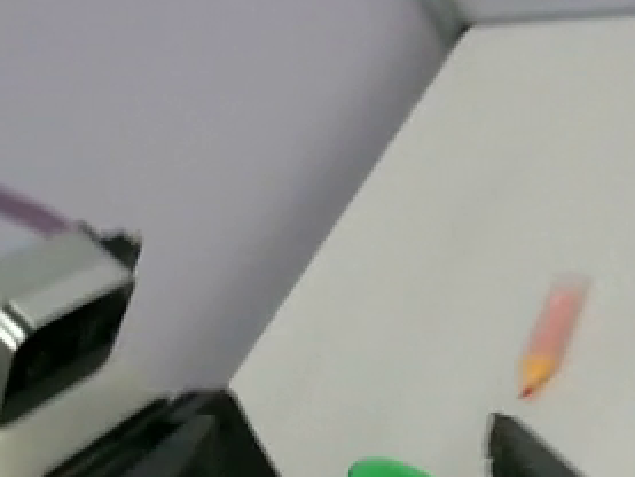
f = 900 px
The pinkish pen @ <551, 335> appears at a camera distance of 62.0 centimeters.
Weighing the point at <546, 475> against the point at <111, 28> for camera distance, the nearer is the point at <546, 475>.
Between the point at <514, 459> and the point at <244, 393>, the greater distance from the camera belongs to the point at <244, 393>.
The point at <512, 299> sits 67.2 centimeters from the camera.
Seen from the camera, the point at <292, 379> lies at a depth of 75.3 centimeters.
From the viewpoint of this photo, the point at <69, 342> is 22.9 centimeters away.
